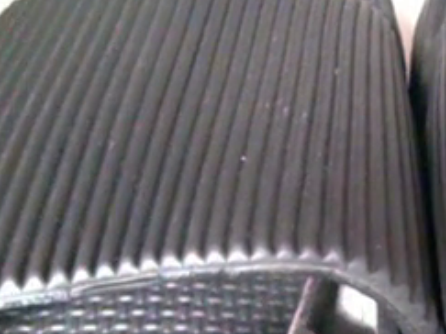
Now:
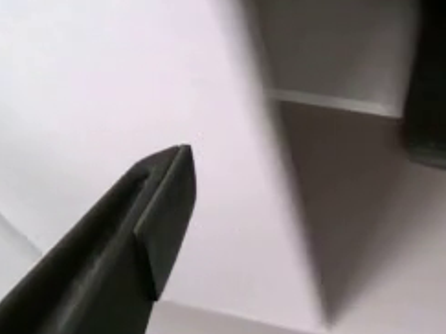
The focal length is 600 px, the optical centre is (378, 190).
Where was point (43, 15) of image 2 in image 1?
out of view
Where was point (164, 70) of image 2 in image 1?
out of view
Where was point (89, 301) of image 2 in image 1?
on the gripper
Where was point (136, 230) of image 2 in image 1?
on the gripper
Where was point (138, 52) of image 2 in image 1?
out of view
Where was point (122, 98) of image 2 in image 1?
out of view
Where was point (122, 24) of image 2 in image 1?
out of view
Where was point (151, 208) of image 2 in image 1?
on the gripper
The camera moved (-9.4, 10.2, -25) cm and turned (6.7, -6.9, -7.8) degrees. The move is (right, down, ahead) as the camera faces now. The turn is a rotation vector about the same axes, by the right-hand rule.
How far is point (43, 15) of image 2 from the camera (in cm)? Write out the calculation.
In image 1: out of view, so can't triangulate
Depth ≈ 28.1 cm
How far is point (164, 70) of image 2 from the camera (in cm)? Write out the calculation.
In image 1: out of view, so can't triangulate
Depth ≈ 29.4 cm
